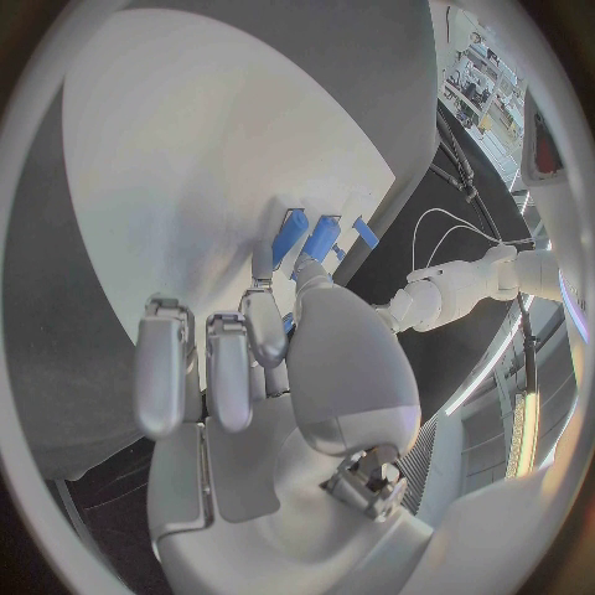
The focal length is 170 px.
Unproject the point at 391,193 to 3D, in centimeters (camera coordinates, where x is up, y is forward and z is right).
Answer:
(17.8, 29.9, 21.6)

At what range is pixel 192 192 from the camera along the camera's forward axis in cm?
6.6

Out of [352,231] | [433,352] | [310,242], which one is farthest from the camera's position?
[433,352]

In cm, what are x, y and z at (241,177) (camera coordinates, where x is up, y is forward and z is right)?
(5.2, 8.0, -2.7)

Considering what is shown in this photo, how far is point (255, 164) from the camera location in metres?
0.080

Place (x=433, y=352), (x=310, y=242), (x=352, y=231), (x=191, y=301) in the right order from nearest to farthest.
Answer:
(x=191, y=301), (x=310, y=242), (x=352, y=231), (x=433, y=352)

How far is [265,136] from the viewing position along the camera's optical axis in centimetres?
7.2

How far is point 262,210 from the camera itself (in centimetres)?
10.7

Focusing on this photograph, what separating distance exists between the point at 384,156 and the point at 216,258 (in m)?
0.224

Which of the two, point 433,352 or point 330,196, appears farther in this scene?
point 433,352

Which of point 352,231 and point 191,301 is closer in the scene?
point 191,301

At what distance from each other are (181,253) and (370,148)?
188 mm

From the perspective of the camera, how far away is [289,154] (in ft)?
0.293

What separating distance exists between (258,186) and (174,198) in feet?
0.161

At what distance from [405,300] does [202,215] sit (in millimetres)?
369

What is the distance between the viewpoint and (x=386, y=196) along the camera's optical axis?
0.287 m

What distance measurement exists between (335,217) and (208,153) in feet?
0.390

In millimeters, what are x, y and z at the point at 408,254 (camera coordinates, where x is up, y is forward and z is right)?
(142, 597, 494)

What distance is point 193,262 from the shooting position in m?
0.094

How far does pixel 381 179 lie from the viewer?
0.209 meters

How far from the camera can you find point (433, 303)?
270 millimetres

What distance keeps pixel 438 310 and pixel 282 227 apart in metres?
0.347
